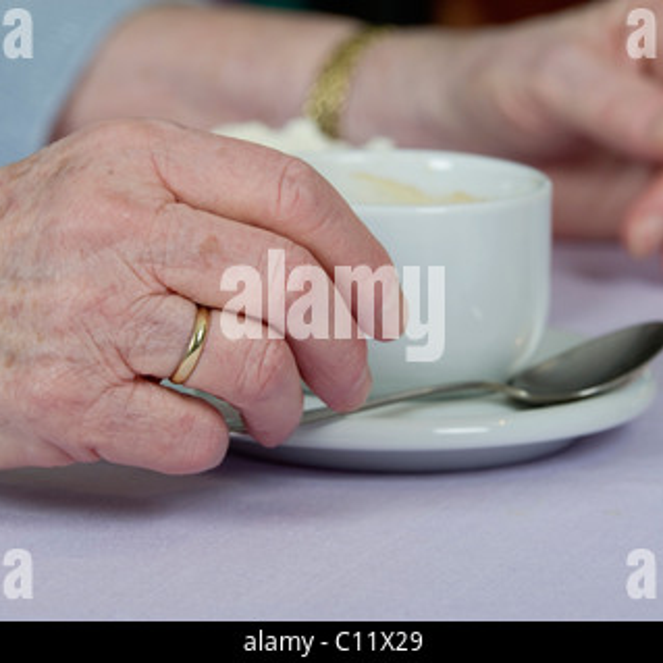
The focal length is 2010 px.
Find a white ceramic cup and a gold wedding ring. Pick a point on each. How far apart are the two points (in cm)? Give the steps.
White ceramic cup: pixel (454, 258), depth ≈ 56.1 cm
Gold wedding ring: pixel (194, 348), depth ≈ 51.1 cm
Difference in the image plane ≈ 7.3 cm
Depth difference = 56.1 − 51.1 = 5.0 cm
Total distance = √(difference in the image plane² + depth difference²) = √(7.3² + 5.0²) = 8.8 cm
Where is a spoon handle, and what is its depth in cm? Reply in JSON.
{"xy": [373, 404], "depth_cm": 55.1}
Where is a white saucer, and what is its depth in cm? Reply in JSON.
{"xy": [456, 431], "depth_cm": 53.6}
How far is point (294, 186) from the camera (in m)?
0.51
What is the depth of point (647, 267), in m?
0.81
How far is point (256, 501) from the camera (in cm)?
53.3
